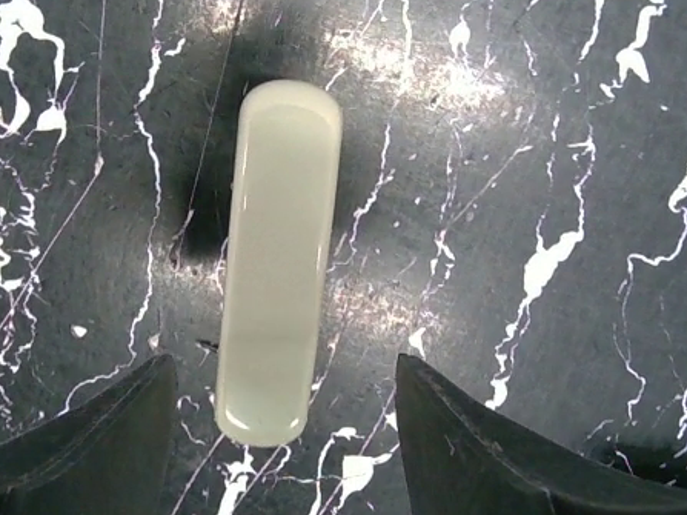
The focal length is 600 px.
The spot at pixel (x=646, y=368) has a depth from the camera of 24.2 cm.
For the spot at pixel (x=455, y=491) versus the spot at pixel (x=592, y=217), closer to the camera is the spot at pixel (x=455, y=491).
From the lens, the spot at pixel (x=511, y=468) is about 8.2 cm away.
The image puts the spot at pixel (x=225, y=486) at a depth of 23.8 cm.
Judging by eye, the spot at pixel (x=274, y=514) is 24.4 cm from the camera.
